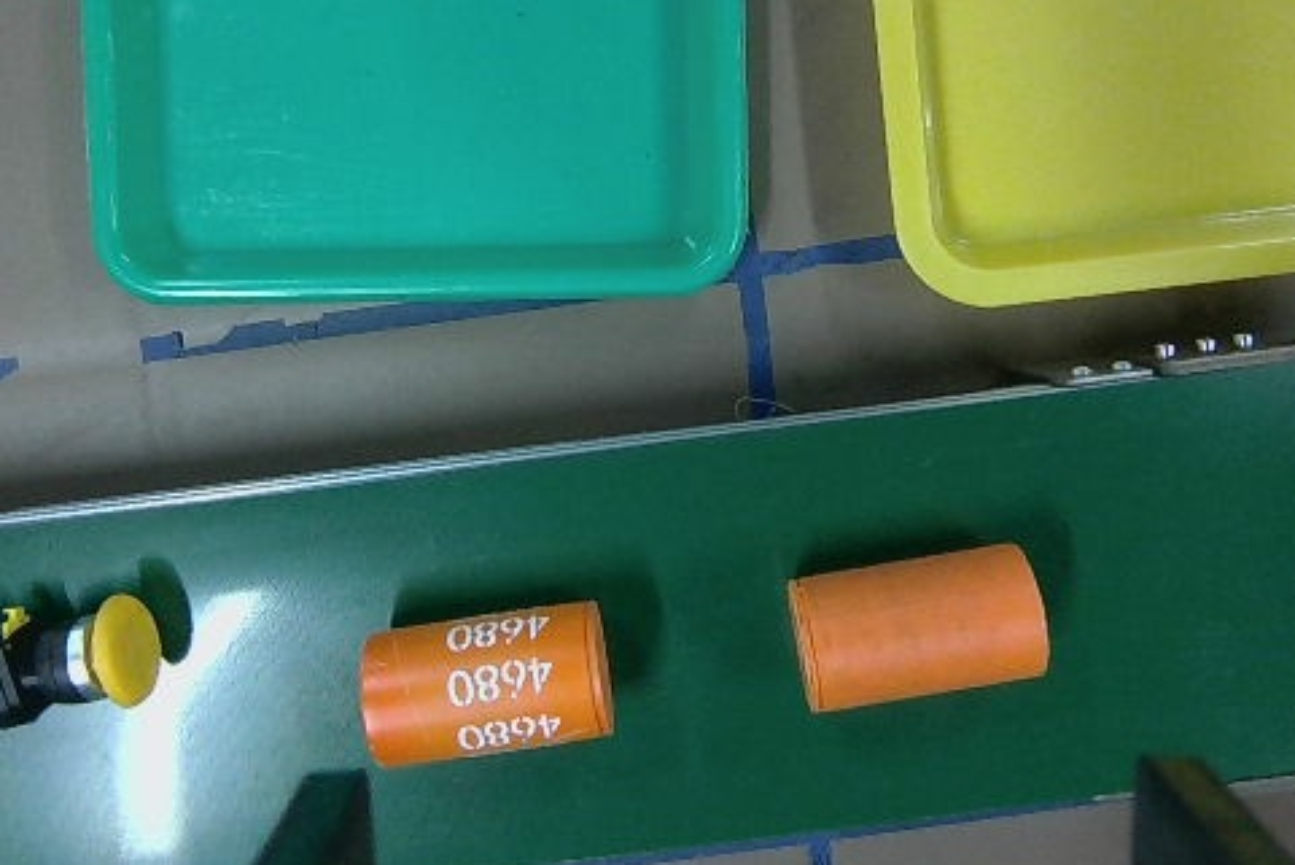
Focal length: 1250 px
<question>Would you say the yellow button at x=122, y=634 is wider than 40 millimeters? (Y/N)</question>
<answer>N</answer>
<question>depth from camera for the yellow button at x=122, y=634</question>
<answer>The camera sees the yellow button at x=122, y=634 at a depth of 44.2 centimeters.</answer>
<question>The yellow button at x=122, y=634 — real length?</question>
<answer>At full length, the yellow button at x=122, y=634 measures close to 3.7 centimeters.</answer>
